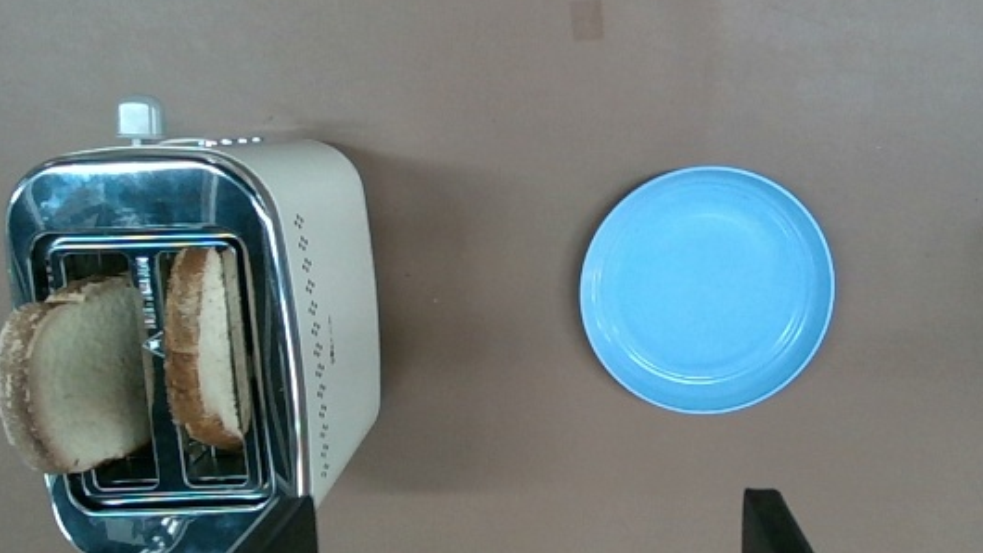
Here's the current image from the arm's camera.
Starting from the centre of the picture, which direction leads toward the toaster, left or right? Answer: left
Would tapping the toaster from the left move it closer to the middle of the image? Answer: yes
